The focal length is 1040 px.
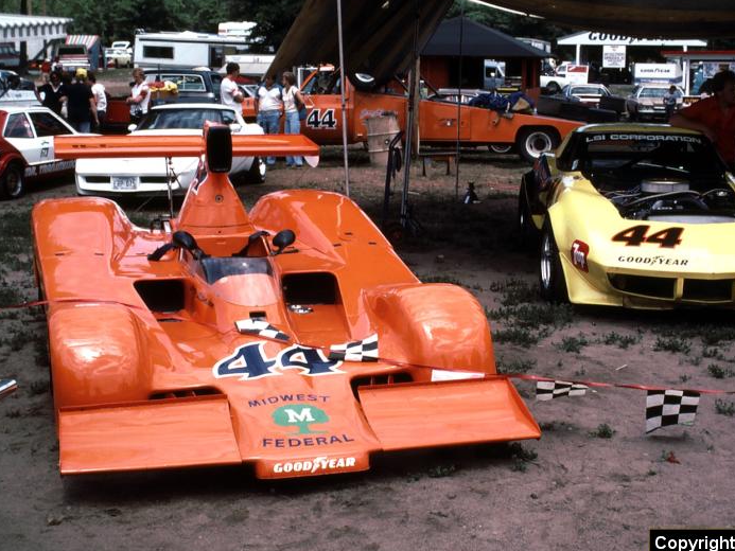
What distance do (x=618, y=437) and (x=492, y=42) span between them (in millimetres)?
23137

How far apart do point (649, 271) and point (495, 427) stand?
3129 mm

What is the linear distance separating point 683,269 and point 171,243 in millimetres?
3724

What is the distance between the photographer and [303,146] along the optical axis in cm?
715

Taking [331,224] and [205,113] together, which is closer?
[331,224]

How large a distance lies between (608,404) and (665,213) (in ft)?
9.04

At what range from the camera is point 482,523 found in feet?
14.8

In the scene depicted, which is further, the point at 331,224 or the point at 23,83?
the point at 23,83

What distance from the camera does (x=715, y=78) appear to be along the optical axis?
10739 millimetres

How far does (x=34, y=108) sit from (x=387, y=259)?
1053 centimetres

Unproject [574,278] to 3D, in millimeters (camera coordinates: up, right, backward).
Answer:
(-21, 1642, -8241)

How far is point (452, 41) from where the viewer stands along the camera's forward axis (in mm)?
27071

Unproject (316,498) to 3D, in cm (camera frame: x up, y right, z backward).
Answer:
(-103, -23, -481)

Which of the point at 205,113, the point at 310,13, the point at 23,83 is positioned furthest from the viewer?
the point at 23,83

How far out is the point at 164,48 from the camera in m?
43.7

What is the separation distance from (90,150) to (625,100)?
2990 centimetres

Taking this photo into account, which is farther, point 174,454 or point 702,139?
point 702,139

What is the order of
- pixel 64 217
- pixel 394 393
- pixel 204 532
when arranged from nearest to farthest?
pixel 204 532
pixel 394 393
pixel 64 217

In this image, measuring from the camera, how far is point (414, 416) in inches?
202

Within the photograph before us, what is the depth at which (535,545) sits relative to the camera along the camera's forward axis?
4315 millimetres

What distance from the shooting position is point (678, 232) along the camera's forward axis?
793cm

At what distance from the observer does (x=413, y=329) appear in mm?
5651

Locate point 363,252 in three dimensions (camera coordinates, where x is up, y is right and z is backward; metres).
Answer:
(0.15, -0.03, -7.06)
